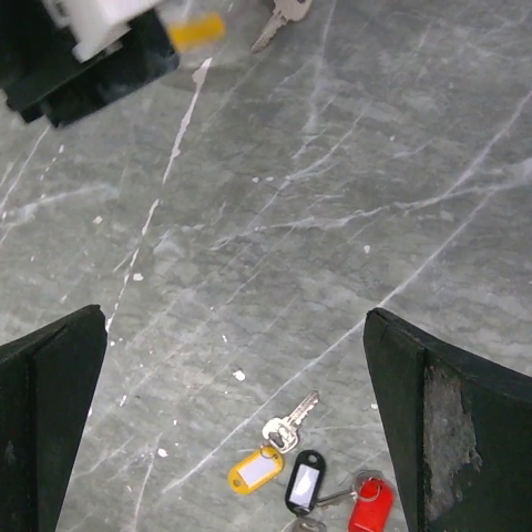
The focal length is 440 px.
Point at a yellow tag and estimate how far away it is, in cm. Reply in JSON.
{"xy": [263, 464], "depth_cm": 32.1}
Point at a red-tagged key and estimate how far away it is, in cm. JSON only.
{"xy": [371, 510], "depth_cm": 29.7}
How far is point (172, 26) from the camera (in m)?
0.331
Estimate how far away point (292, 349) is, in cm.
31.5
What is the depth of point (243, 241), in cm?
32.3
